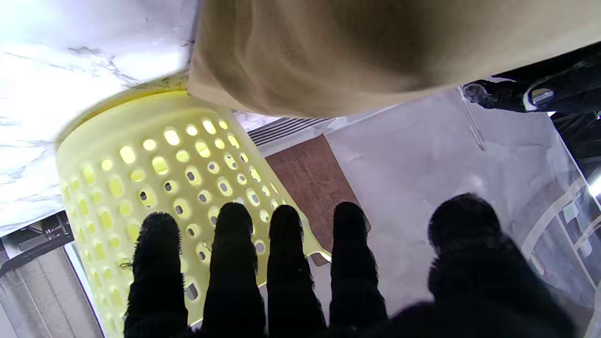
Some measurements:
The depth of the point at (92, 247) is 18.2 cm.
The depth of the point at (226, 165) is 20.7 cm.
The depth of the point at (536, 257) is 77.4 cm.
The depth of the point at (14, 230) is 32.8 cm.
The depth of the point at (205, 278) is 17.0 cm.
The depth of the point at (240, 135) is 23.2 cm.
